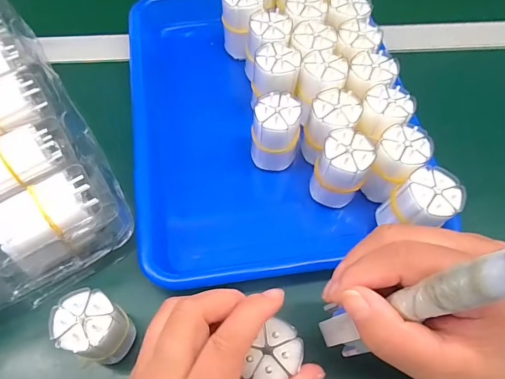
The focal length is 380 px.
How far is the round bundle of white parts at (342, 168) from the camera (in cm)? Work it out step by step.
Opposite edges: (358, 133), (324, 206)
Physical size ≈ 6.4 cm
Size in the image = √((358 - 324)² + (206 - 133)²) = 81 px
Depth = focal length · physical size / size in the image = 380 · 6.4 / 81 = 30.0 cm
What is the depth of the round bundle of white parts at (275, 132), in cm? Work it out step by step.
Opposite edges: (275, 93), (275, 172)
Physical size ≈ 6.6 cm
Size in the image = 172 - 93 = 79 px
Depth = focal length · physical size / size in the image = 380 · 6.6 / 79 = 31.7 cm
